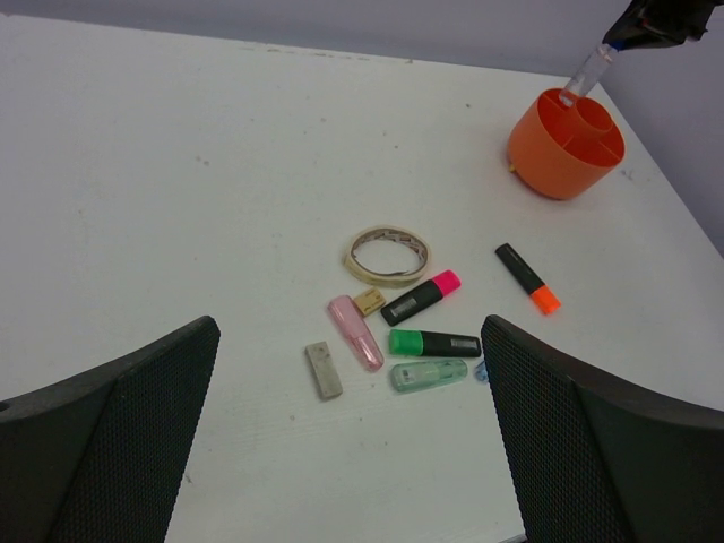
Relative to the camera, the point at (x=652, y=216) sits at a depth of 0.727 m.
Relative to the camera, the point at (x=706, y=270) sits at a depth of 0.696 m.
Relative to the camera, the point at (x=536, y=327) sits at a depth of 0.538 m.
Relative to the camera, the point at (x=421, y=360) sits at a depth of 0.470 m.
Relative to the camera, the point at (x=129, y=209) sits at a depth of 0.459 m.
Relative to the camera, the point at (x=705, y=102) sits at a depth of 0.772 m.
